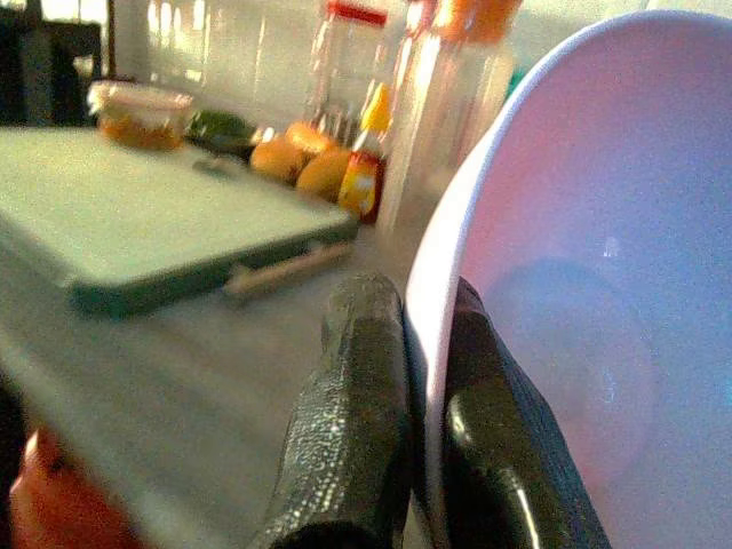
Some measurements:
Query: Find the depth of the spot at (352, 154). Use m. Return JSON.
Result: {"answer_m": 0.531}
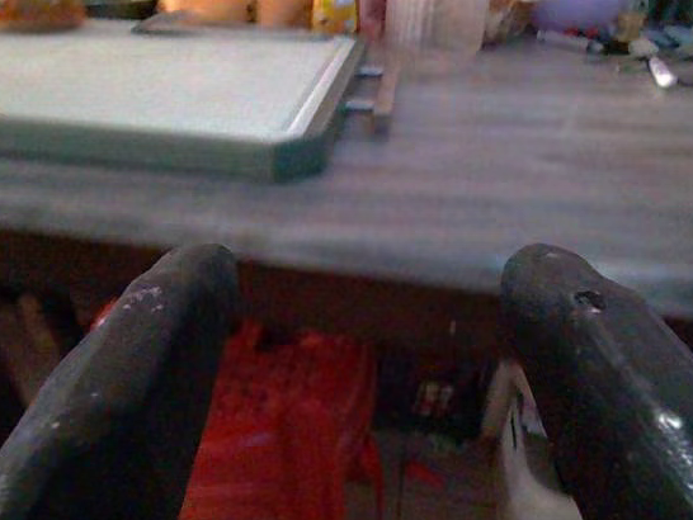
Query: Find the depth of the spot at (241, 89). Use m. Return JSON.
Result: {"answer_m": 0.340}
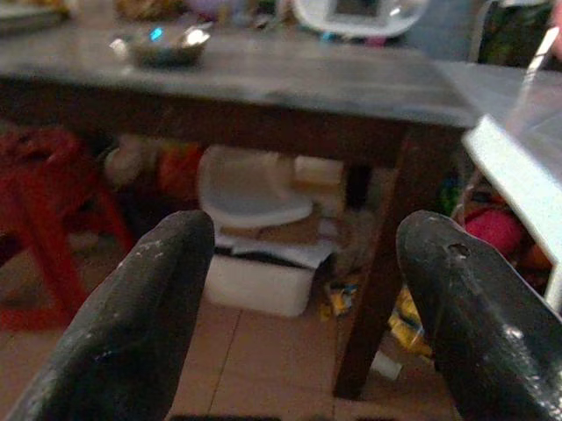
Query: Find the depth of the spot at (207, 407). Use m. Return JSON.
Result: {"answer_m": 0.781}
